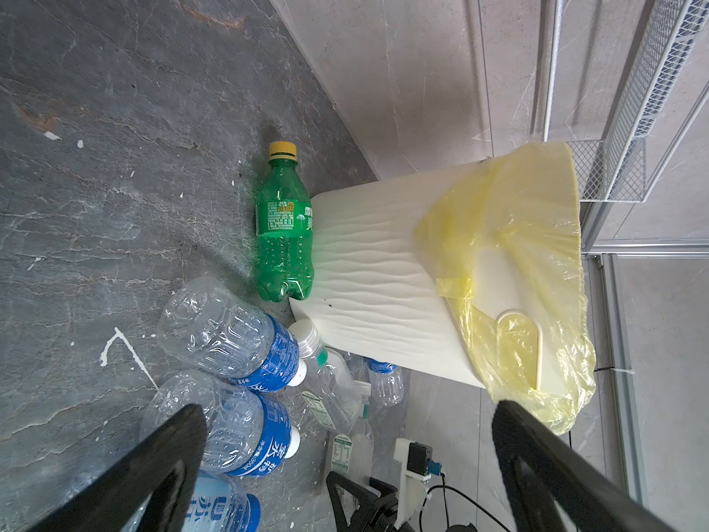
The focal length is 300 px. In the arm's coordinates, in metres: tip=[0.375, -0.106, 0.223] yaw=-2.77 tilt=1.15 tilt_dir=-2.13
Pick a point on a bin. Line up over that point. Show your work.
Bin: pixel (368, 257)
Going straight down, the gripper lands at: (67, 354)
Error right in the picture ≈ 0.195 m
Error up in the picture ≈ 0.069 m
Picture right, in the arm's axes = (cos(yaw), sin(yaw)) = (cos(-2.77), sin(-2.77)) = (-0.932, -0.363)
Picture up, in the arm's axes = (-sin(yaw), cos(yaw)) = (0.363, -0.932)
Move = error right × picture right + error up × picture up = 0.195 × (-0.932, -0.363) + 0.069 × (0.363, -0.932) = (-0.157, -0.135) m
Goal = tip + move = (0.375, -0.106) + (-0.157, -0.135) = (0.218, -0.241) m
Distance to move = √((-0.157)² + (-0.135)²) = 0.207 m
Lined up before moving (within 0.02 m)? 0.207 ≥ 0.02, so no
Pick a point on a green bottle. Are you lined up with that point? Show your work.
Green bottle: pixel (285, 240)
Going straight down, the gripper lands at: (67, 354)
Error right in the picture ≈ 0.146 m
Error up in the picture ≈ 0.086 m
Picture right, in the arm's axes = (cos(yaw), sin(yaw)) = (cos(-2.77), sin(-2.77)) = (-0.932, -0.363)
Picture up, in the arm's axes = (-sin(yaw), cos(yaw)) = (0.363, -0.932)
Move = error right × picture right + error up × picture up = 0.146 × (-0.932, -0.363) + 0.086 × (0.363, -0.932) = (-0.105, -0.133) m
Goal = tip + move = (0.375, -0.106) + (-0.105, -0.133) = (0.270, -0.239) m
Distance to move = √((-0.105)² + (-0.133)²) = 0.169 m
Lined up (within 0.02 m)? 0.169 ≥ 0.02, so no
